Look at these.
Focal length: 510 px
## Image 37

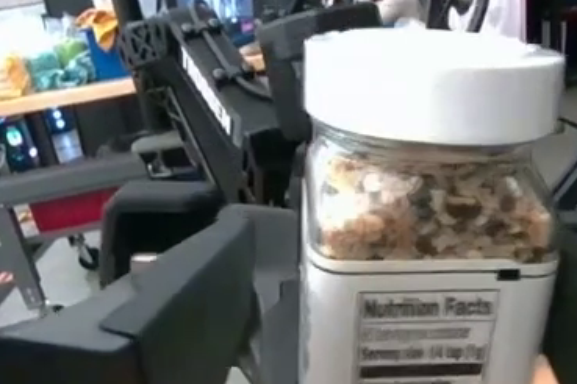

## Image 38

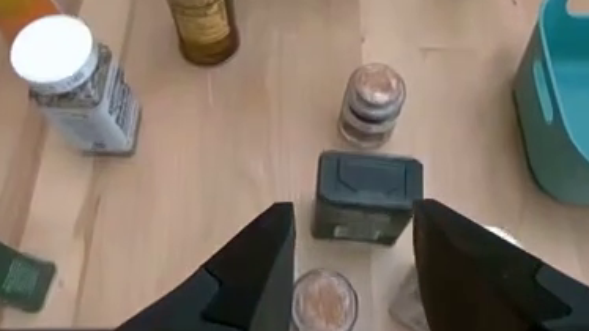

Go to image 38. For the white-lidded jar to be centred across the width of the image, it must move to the right.
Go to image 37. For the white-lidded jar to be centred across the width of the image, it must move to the left.
